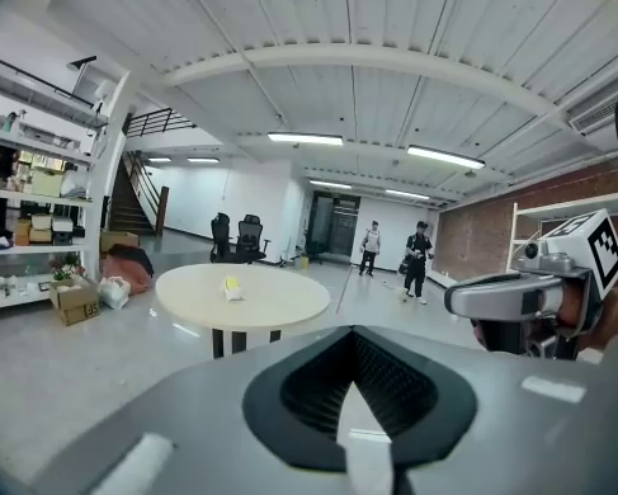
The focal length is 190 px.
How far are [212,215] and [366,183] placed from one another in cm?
422.5

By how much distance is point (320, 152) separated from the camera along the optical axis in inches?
153.25

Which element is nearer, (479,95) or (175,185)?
(479,95)

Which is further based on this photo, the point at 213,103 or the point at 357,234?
the point at 357,234

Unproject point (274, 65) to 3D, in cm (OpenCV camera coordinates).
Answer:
(-42.1, -177.4, 145.8)

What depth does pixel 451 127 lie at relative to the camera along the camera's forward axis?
1865mm

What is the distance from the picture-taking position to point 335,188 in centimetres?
494.8

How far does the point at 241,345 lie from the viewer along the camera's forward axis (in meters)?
0.915

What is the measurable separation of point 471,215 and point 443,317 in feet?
9.685

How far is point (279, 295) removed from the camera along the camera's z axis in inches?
40.90

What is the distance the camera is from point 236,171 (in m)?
4.826

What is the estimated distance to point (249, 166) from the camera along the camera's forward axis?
4744 millimetres

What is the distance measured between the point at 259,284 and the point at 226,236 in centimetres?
203.6

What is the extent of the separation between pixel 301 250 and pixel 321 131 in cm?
324.9

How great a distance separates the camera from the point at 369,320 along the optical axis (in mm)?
2452

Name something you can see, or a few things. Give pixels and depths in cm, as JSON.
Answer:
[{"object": "soap", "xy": [232, 288], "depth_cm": 87.8}]

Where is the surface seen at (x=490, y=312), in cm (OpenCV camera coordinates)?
(13.3, 5.3, 10.2)

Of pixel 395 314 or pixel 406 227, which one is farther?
pixel 406 227
